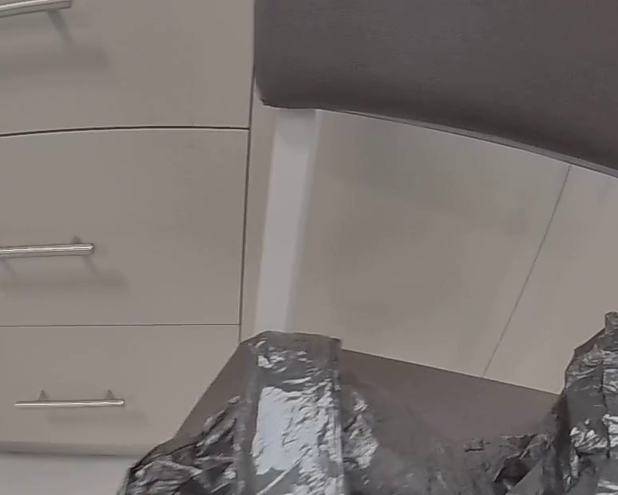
The Euclidean distance from the surface at (x=503, y=131) to the surface at (x=455, y=131) measures 1in.
The estimated depth of the surface at (x=473, y=220) from the camera is 19in.
Between the surface at (x=173, y=414) and the surface at (x=167, y=33), the distance is 18in.
Between the surface at (x=381, y=247) and the surface at (x=455, y=131), the object deeper in the scene is the surface at (x=381, y=247).
The surface at (x=173, y=414) sits 20in from the camera.
Going straight from the surface at (x=381, y=247) to the surface at (x=0, y=355) covers 19in.
Of the surface at (x=167, y=33) and the surface at (x=503, y=131), the one farther from the camera is the surface at (x=167, y=33).
The camera sees the surface at (x=0, y=355) at a depth of 17in.
